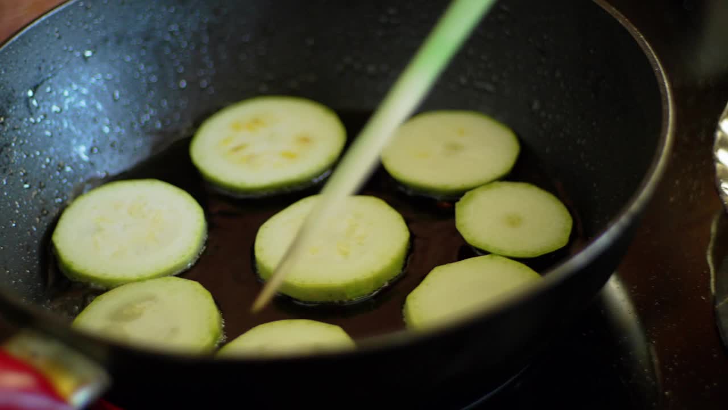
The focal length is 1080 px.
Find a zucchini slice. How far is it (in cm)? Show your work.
Location: (268, 145)
Opposite edges: (192, 157), (345, 134)
Apparent span = sqrt((345 - 192)^2 + (157 - 134)^2) = 155 px
Physical span: about 5.7 cm
Depth = focal length * physical span / apparent span = 1080 * 5.7 / 155 = 39.7 cm
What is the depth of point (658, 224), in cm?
35.5
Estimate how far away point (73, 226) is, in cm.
36.9
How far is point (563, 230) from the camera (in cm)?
35.4
